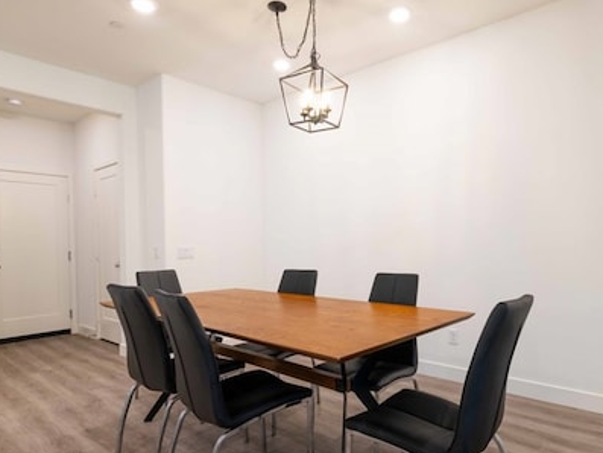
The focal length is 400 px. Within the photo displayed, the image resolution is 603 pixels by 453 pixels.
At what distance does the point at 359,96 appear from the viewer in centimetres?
399

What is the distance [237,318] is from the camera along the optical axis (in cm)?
207

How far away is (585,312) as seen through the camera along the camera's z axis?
100 inches

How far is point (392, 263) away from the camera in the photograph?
366 centimetres

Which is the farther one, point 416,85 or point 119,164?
point 119,164

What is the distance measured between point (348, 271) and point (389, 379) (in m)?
2.01

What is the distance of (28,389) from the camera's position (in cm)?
343

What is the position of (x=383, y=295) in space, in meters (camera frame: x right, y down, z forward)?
(0.55, 0.46, 2.56)

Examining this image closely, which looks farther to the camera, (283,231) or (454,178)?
(283,231)

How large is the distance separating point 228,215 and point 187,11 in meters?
2.12

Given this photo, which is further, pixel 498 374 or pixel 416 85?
pixel 416 85

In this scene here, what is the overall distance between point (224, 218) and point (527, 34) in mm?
3351

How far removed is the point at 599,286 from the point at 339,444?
79.3 inches

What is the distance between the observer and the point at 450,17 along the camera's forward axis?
9.93 ft

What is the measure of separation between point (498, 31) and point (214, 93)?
2.93 m

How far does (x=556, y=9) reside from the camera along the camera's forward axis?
9.10 feet

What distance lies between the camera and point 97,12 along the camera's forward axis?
10.5 ft

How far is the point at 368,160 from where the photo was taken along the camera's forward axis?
388cm

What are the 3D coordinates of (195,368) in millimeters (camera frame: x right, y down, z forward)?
(-415, 574, 1632)

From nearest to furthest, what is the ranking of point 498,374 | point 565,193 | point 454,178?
point 498,374, point 565,193, point 454,178

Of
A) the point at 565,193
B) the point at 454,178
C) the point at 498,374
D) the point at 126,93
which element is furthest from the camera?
the point at 126,93

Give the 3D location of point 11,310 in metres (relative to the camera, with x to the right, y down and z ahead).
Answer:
(-3.47, 1.05, 5.22)

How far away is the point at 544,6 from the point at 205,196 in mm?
3475
